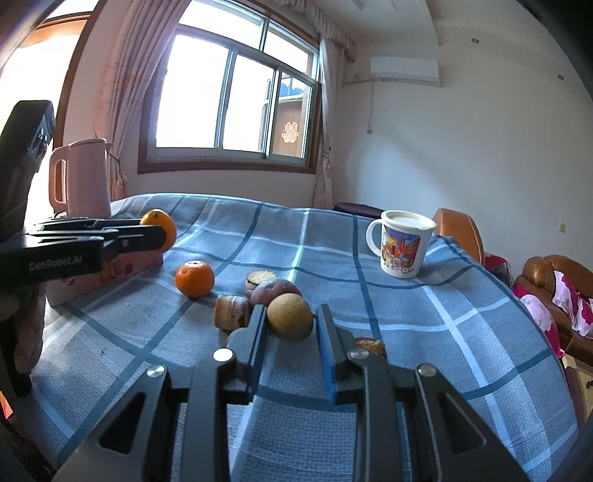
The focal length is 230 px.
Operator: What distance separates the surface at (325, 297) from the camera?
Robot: 28 cm
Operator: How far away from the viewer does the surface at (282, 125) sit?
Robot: 202 cm
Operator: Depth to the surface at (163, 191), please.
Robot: 123 cm
